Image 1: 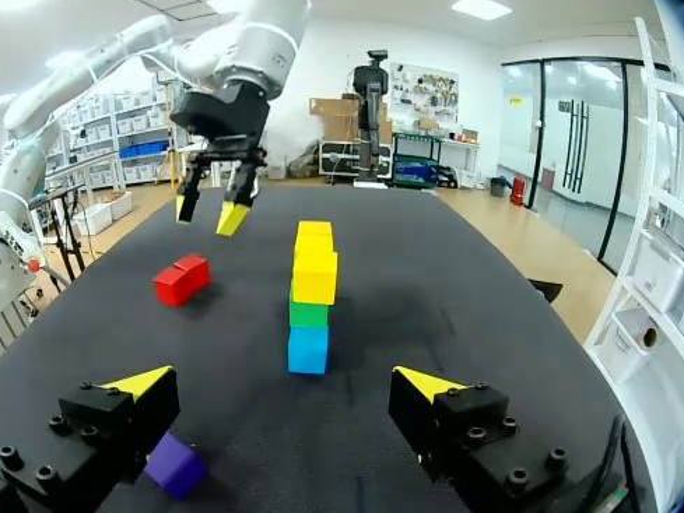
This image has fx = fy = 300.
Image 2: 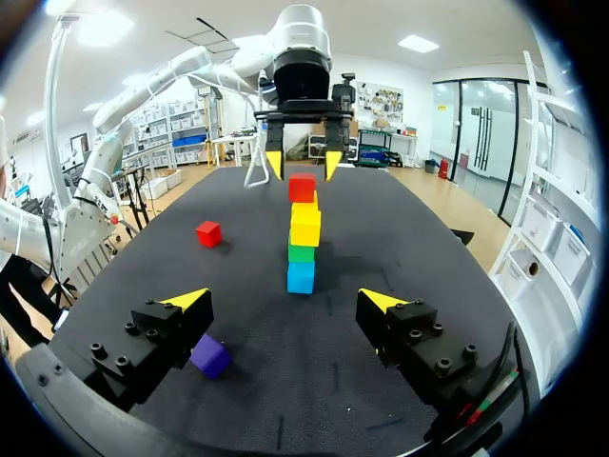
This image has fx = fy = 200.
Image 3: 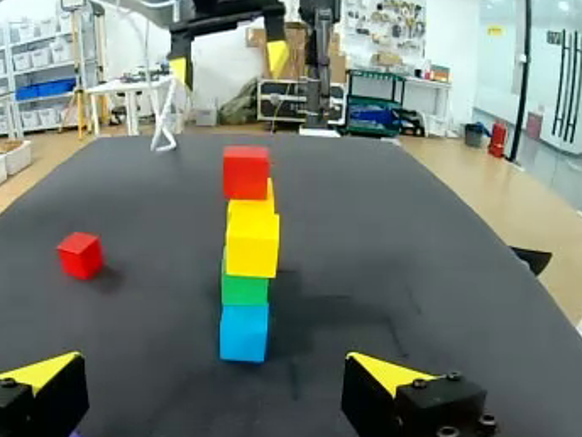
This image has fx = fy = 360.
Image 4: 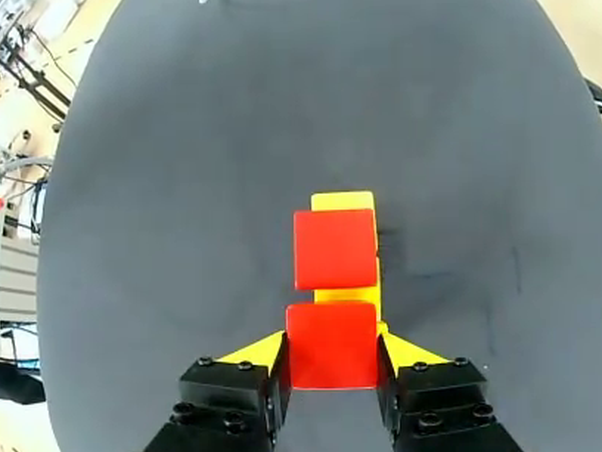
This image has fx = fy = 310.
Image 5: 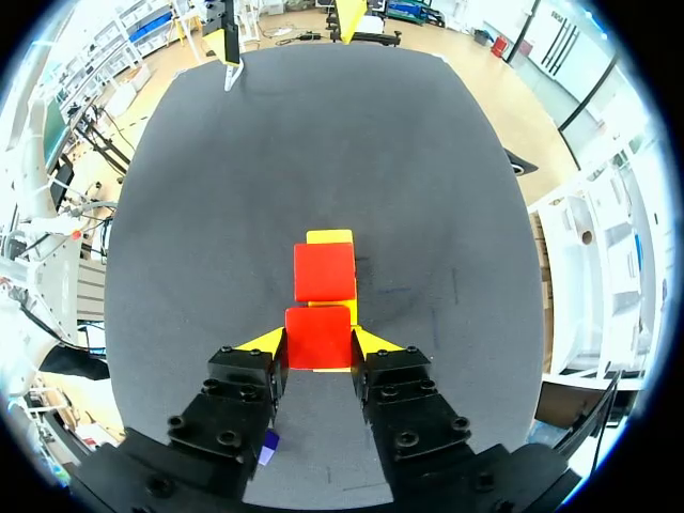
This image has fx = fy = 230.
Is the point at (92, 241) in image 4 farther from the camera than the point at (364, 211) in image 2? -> No
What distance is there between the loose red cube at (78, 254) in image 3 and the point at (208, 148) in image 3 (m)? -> 0.42 metres
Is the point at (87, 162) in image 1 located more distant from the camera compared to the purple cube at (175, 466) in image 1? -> Yes
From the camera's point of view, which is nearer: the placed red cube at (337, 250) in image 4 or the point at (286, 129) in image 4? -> The placed red cube at (337, 250) in image 4
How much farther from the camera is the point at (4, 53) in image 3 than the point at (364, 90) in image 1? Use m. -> 0.94 metres
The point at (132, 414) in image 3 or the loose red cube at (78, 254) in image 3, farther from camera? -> The loose red cube at (78, 254) in image 3
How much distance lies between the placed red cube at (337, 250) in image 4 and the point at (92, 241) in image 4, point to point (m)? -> 0.27 metres
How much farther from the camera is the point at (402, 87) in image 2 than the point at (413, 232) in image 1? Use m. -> 2.87 metres
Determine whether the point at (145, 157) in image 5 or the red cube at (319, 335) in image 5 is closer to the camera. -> The red cube at (319, 335) in image 5
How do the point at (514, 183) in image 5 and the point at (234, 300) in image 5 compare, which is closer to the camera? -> The point at (234, 300) in image 5
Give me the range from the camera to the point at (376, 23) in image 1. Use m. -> 3.47 metres
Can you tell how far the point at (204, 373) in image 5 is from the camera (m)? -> 0.20 metres
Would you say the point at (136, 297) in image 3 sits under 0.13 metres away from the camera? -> No
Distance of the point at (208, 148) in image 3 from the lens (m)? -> 0.65 metres
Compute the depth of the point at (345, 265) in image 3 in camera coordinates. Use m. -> 0.34 metres
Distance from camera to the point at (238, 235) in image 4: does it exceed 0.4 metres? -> No
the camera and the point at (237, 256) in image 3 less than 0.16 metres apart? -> No
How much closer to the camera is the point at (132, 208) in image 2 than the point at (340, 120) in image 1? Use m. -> 2.49 metres
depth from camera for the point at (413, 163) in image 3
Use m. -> 0.66 metres
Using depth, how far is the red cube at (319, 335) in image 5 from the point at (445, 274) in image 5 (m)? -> 0.18 metres
